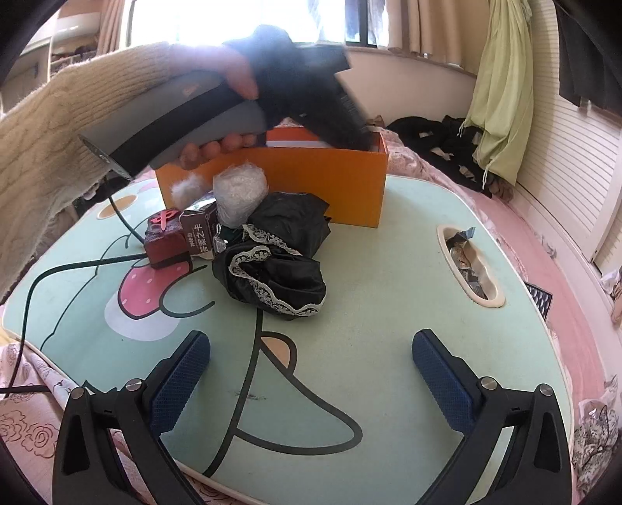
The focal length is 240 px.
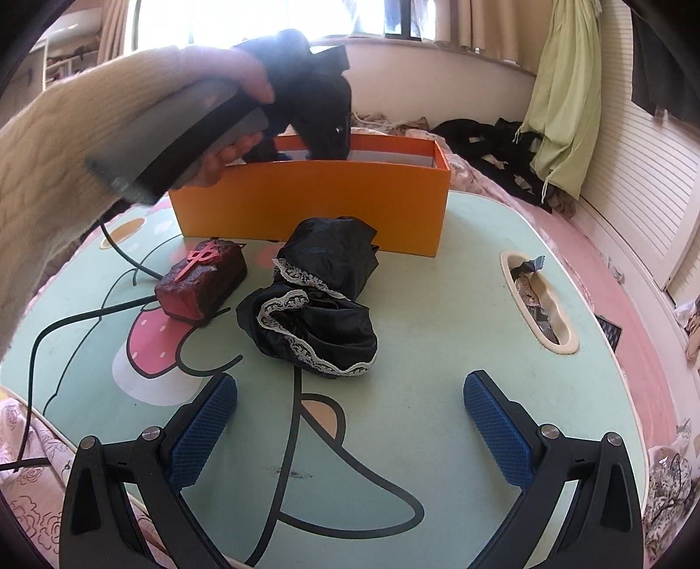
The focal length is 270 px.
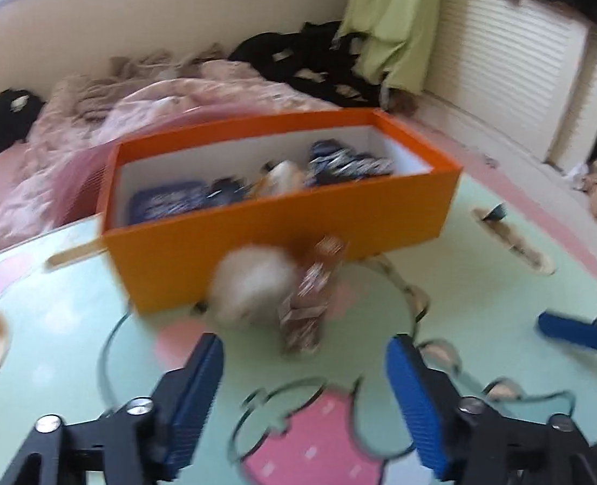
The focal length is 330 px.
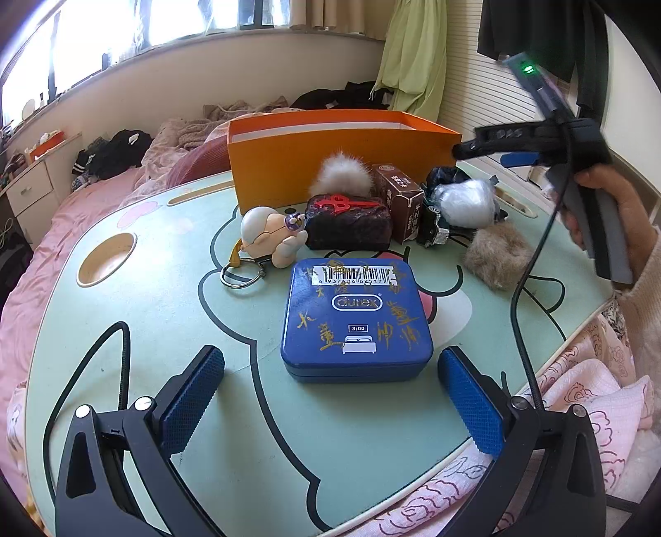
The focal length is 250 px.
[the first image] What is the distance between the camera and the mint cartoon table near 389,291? 15.1 centimetres
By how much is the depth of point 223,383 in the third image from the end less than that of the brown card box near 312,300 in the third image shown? 6.6 centimetres
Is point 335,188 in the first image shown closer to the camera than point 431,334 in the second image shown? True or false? False
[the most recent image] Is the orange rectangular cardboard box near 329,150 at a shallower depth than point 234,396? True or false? False
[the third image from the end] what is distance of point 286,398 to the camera 12.3 centimetres
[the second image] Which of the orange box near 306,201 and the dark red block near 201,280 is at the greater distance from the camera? The orange box
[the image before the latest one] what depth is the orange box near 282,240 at 20.5 centimetres
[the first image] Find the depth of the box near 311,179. 17.9 centimetres
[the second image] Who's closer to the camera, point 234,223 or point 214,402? Point 214,402
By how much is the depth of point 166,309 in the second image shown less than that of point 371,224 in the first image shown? 5.8 centimetres
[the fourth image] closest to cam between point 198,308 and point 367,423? Point 367,423
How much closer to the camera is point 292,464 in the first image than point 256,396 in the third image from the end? 4.8 centimetres
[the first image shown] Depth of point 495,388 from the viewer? 5.3 centimetres
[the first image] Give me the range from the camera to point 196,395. 9.4 centimetres
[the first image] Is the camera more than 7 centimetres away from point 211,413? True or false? True
